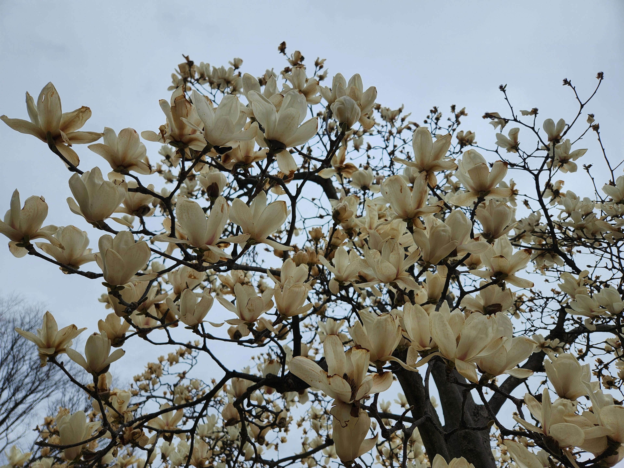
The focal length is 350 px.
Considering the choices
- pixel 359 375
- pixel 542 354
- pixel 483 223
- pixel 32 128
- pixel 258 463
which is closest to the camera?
pixel 359 375

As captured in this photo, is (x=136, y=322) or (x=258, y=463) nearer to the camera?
(x=136, y=322)

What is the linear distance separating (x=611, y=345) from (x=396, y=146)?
194 centimetres

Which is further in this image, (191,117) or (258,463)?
(258,463)

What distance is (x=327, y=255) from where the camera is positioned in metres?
1.27

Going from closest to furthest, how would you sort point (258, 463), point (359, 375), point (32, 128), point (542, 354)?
point (359, 375) < point (32, 128) < point (258, 463) < point (542, 354)

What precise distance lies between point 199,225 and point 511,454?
71cm

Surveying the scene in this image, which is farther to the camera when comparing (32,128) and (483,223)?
(483,223)

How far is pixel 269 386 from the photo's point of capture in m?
1.12

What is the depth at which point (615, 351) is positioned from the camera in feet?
6.11

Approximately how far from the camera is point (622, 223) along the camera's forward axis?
1.68 metres

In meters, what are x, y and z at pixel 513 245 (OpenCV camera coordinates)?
(1.15, 0.07, 2.02)

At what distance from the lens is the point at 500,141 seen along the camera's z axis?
2061mm

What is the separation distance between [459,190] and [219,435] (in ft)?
9.22

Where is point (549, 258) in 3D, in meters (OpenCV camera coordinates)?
(1.44, 0.15, 2.14)

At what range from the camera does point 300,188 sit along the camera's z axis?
3.31 ft

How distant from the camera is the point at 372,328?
23.2 inches

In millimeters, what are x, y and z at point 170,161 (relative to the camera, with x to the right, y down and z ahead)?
(-1062, -541, 2652)

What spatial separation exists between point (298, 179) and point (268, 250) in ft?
2.17

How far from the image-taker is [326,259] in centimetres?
120

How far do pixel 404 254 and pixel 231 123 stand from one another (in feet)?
1.69

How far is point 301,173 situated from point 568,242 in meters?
1.89

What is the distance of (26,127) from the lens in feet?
2.38
